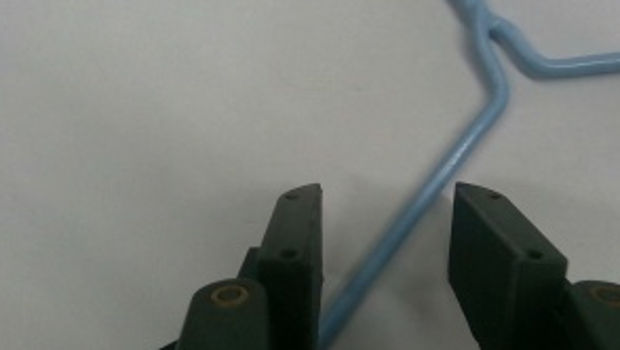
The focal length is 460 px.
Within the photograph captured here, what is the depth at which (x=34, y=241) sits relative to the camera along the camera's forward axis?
0.13 metres

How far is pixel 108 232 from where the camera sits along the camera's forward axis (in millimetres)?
126

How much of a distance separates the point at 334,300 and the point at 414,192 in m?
0.03

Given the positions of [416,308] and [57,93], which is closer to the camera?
[416,308]

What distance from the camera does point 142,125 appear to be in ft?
0.42

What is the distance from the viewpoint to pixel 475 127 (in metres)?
0.11

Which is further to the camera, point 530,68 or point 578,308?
point 530,68

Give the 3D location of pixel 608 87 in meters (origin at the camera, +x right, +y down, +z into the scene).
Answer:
(0.074, -0.022, 0.110)

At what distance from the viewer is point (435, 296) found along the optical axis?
111 mm

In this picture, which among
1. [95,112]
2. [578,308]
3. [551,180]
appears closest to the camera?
[578,308]

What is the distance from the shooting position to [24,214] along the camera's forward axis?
0.429ft

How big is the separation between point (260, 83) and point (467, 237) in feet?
0.23

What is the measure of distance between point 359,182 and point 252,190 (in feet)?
0.09

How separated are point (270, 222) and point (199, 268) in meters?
0.05

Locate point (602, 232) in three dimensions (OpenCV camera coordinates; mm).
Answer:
(72, 14, 106)

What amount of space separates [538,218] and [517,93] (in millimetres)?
32

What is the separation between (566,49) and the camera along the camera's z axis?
11.3 centimetres

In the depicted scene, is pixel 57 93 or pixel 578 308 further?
pixel 57 93

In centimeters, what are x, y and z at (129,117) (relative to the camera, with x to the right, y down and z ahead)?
(-4.8, -1.5, 12.9)

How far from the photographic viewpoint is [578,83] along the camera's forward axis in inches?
4.38

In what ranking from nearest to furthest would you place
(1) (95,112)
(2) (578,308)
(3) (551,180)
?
(2) (578,308) < (3) (551,180) < (1) (95,112)

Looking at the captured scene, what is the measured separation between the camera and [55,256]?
0.420 feet

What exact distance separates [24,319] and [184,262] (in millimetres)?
48
